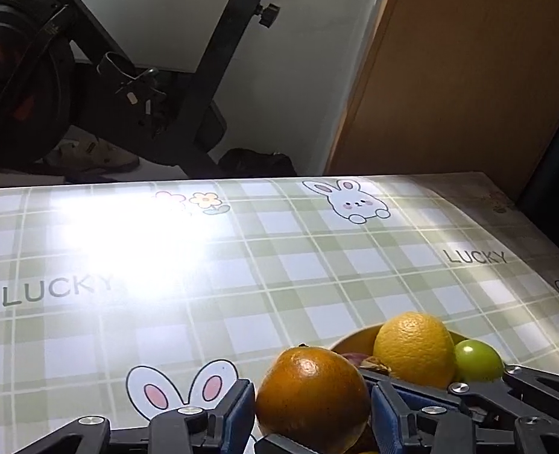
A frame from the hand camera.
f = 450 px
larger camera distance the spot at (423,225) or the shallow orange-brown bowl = the spot at (423,225)
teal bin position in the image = no teal bin in this image
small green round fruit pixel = (478,359)
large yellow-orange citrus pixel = (413,347)
